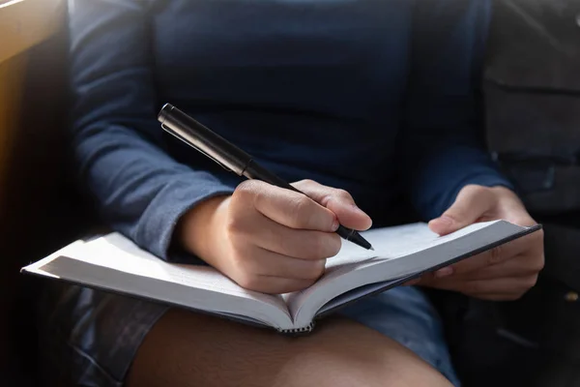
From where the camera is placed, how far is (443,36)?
84 centimetres

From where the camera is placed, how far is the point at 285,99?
2.60ft

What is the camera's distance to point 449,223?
0.63m

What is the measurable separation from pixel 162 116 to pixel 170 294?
0.15 meters

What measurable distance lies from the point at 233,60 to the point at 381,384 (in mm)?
421

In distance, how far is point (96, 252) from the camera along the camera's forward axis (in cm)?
55

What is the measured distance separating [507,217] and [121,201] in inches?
15.5

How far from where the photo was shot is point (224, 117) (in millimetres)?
793

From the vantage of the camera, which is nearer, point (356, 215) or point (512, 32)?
point (356, 215)

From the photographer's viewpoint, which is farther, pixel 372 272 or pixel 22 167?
pixel 22 167

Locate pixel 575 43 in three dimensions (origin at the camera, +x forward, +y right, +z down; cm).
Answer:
(80, 35, -18)

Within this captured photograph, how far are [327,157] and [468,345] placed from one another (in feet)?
0.93

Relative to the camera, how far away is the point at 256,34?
0.77m

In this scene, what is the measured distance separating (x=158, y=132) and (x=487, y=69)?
412mm

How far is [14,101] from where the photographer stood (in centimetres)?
67

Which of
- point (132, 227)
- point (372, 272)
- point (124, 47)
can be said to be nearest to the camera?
point (372, 272)

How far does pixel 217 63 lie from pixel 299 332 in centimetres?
36

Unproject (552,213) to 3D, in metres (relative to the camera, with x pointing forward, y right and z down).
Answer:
(0.82, 0.33, 0.02)

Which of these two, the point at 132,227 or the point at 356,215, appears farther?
the point at 132,227

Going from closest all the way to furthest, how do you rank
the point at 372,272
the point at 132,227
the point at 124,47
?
1. the point at 372,272
2. the point at 132,227
3. the point at 124,47

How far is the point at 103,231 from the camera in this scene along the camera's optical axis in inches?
28.5

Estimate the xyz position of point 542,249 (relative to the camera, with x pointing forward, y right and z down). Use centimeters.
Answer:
(69, 27, 6)

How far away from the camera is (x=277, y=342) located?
552 mm
